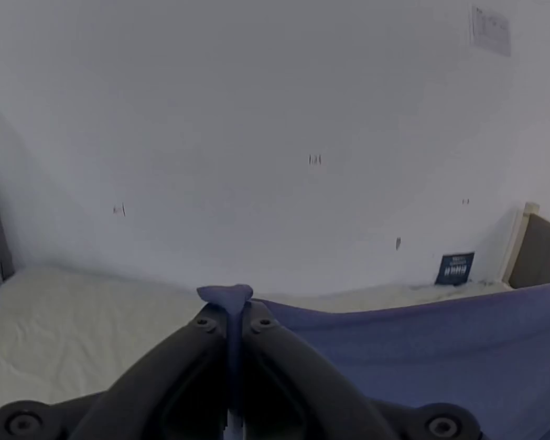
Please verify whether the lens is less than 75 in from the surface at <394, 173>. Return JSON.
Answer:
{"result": true}
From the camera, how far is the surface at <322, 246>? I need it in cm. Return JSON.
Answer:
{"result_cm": 100.4}
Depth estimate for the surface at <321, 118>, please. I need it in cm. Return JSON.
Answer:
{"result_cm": 84.3}
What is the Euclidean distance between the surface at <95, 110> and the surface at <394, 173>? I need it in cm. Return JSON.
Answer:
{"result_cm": 99.6}
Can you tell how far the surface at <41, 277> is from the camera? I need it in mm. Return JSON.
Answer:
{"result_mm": 862}
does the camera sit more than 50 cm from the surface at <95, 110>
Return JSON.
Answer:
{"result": true}
